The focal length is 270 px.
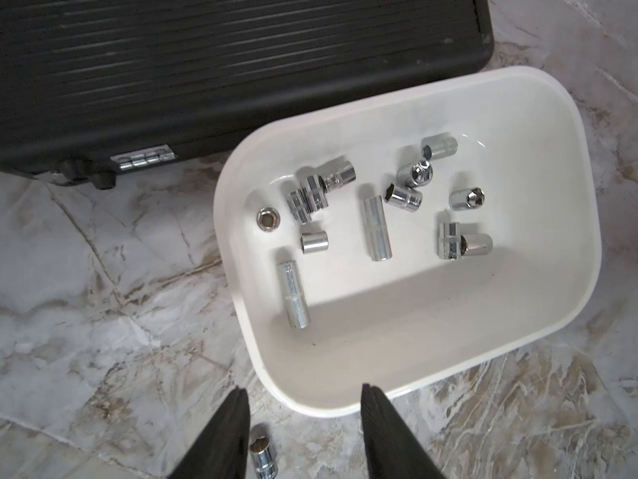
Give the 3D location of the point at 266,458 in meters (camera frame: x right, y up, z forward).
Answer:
(-0.040, -0.159, 0.201)

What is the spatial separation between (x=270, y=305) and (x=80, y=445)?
17.0 cm

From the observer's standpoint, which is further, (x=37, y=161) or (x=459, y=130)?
(x=459, y=130)

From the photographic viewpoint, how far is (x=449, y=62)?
169 millimetres

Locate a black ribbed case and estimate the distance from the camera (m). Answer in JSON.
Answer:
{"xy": [219, 75], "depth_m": 0.143}

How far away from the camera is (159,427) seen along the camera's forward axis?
0.197 metres

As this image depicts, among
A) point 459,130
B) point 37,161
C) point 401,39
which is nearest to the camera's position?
point 37,161

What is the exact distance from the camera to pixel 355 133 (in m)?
0.184

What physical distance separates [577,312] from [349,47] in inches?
8.62

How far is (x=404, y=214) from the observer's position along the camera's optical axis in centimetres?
23.1

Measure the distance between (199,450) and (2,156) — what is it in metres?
0.159

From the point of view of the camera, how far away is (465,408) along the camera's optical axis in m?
0.249

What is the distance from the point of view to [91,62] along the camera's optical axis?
0.131 metres

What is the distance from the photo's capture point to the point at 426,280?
23.6 centimetres

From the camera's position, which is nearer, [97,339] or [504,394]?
[97,339]

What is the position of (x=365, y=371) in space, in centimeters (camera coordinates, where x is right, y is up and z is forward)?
(3.1, -8.5, 18.3)

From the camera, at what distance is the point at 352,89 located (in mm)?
160

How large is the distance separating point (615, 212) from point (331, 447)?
1.118 ft
